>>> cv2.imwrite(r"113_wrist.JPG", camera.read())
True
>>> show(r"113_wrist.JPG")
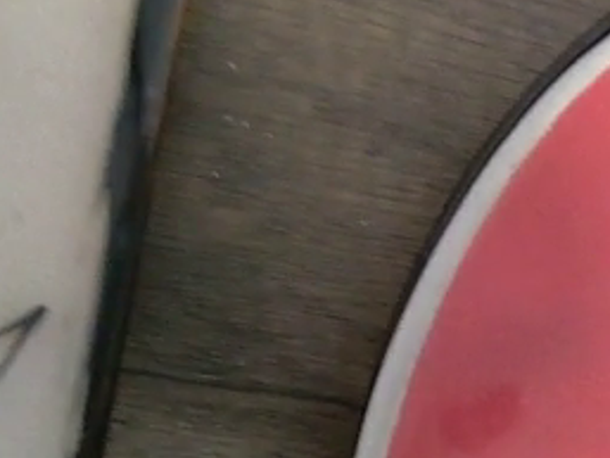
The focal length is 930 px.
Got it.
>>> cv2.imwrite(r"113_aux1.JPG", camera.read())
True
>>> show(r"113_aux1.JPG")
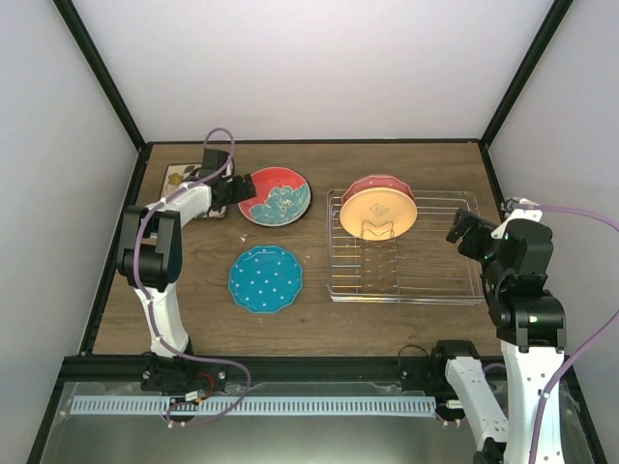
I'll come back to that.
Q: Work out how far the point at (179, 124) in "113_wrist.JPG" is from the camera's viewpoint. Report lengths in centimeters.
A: 15.1 cm
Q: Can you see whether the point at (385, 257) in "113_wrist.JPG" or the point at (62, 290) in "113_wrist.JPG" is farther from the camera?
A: The point at (385, 257) in "113_wrist.JPG"
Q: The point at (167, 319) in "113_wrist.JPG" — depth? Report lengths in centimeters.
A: 14.5 cm
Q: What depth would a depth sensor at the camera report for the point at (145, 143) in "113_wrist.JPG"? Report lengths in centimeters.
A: 13.0 cm
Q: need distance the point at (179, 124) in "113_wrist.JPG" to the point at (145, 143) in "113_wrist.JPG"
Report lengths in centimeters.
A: 2.2 cm
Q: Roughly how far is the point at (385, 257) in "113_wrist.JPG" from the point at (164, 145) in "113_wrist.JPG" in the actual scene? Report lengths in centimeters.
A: 3.8 cm
